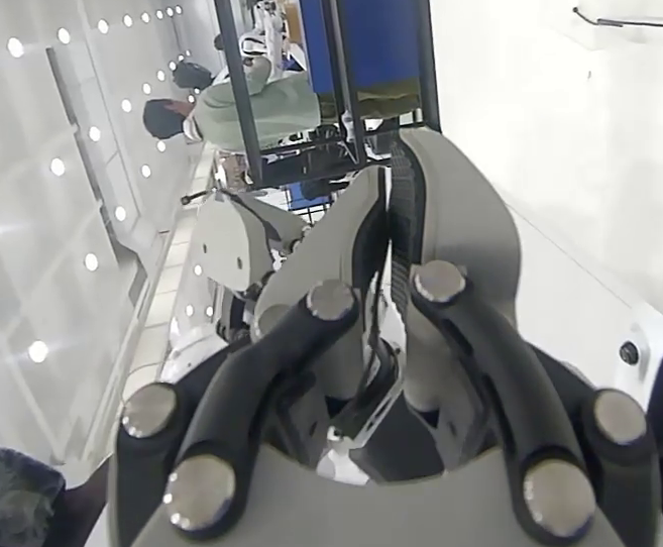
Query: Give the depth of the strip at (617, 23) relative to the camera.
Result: About 369 millimeters.
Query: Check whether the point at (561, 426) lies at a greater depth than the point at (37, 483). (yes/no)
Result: No.
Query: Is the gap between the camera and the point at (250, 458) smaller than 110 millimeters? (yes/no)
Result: Yes.
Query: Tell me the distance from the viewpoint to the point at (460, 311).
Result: About 85 millimeters.
